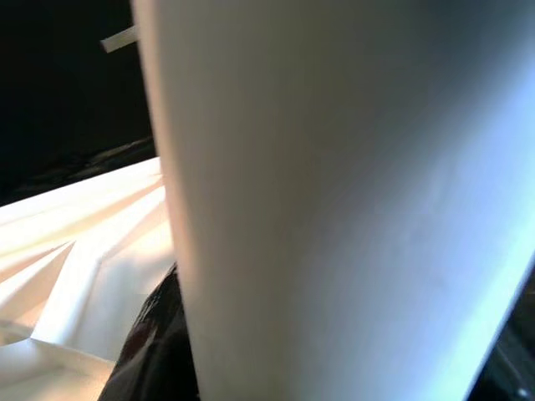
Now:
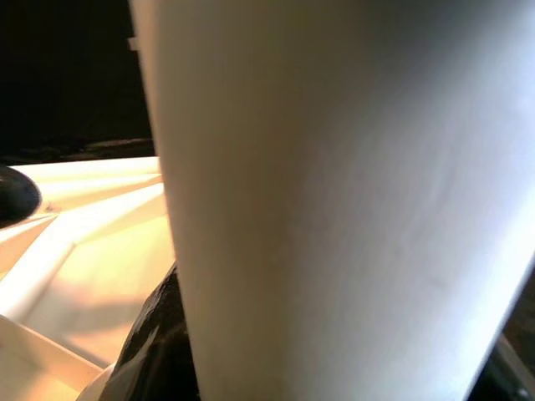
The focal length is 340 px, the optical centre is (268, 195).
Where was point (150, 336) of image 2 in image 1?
on the gripper
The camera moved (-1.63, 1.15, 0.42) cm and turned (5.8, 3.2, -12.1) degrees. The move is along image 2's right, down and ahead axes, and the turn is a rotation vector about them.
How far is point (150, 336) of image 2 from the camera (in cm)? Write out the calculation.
In image 1: it moves with the camera, so can't triangulate
Depth by eye ≈ 6.2 cm
